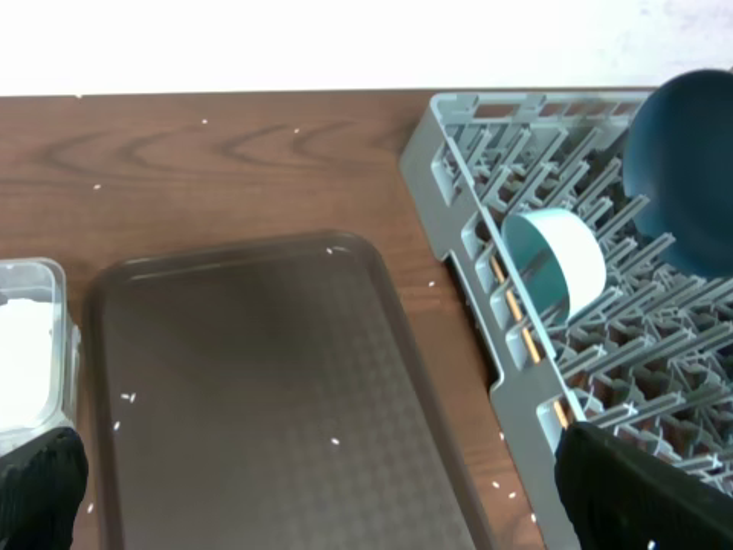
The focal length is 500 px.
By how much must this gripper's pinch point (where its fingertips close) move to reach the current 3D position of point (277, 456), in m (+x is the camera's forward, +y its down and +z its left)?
(0.323, 0.121, 0.067)

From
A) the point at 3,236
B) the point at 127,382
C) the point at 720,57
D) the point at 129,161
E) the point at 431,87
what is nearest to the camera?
the point at 127,382

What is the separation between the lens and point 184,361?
438 mm

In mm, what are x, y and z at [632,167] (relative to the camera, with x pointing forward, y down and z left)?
(588, -122, -300)

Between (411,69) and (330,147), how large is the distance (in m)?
0.181

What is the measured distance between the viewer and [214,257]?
0.498 meters

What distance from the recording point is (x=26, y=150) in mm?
512

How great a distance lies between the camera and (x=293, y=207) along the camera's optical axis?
1.847ft

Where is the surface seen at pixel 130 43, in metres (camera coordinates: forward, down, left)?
(0.540, -0.264, 0.269)

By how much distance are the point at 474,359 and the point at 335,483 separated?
192 millimetres

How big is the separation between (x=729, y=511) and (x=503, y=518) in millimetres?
427

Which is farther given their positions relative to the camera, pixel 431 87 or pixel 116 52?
pixel 431 87

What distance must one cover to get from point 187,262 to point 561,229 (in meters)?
0.357

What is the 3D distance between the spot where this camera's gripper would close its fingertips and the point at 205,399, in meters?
0.365

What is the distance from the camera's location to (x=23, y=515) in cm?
7.2

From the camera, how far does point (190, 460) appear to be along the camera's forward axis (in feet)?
1.303

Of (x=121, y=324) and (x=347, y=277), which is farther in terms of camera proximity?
(x=347, y=277)

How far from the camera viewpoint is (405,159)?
0.619 meters

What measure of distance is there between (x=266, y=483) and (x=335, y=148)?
402mm

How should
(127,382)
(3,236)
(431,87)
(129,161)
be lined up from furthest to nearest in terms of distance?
(431,87)
(129,161)
(3,236)
(127,382)

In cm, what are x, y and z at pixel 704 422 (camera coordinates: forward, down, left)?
(52.9, 14.9, -34.0)

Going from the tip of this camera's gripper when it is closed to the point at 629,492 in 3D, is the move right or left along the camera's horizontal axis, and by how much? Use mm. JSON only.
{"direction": "right", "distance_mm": 49}

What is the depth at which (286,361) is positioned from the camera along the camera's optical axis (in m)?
0.463

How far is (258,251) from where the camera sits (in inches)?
20.30

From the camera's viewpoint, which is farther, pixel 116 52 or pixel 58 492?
pixel 116 52

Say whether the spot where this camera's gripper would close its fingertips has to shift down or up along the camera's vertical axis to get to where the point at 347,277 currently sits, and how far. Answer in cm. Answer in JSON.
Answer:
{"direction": "up", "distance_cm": 3.1}

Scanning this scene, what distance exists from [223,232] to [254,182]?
80mm
